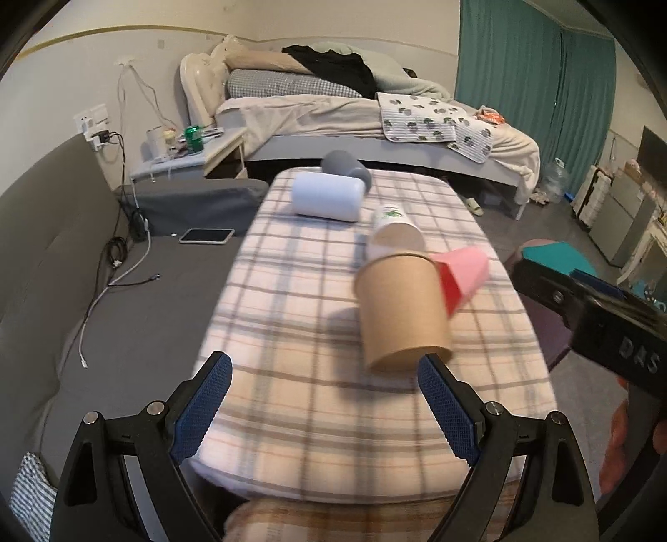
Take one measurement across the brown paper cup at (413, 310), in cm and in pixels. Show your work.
Physical size ≈ 7.2 cm
Opposite edges: (359, 319), (445, 306)
Size in the image = √((445 - 359)² + (319 - 306)²) = 87 px
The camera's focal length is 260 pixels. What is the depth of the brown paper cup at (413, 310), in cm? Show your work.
Distance from the camera = focal length · physical size / size in the image = 260 · 7.2 / 87 = 21.5 cm
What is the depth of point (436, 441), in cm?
17.5
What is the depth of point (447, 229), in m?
0.388
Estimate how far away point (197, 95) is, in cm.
95.0
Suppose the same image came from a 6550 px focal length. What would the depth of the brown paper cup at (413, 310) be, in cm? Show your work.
Distance from the camera = focal length · physical size / size in the image = 6550 · 7.2 / 87 = 542.1 cm
